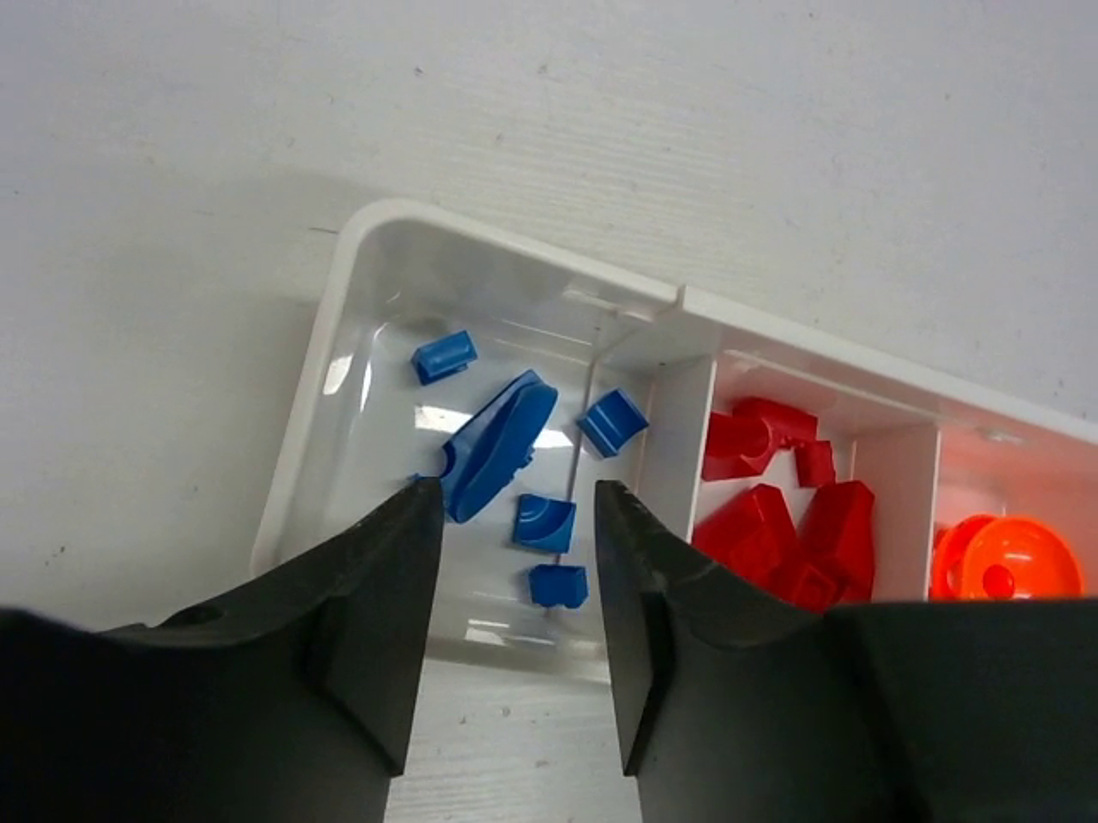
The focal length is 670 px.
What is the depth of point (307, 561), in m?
0.095
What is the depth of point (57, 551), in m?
0.173
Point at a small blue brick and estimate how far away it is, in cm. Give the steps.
Pixel: (440, 359)
Edges: (416, 369), (473, 345)
Size in pixels = √((473 − 416)² + (369 − 345)²) = 62 px
Physical size ≈ 1.8 cm
Distance = focal length × physical size / size in pixels = 670 × 1.8 / 62 = 19.5 cm
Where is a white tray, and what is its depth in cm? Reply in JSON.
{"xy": [573, 333], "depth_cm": 19.9}
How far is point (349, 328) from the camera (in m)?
0.170
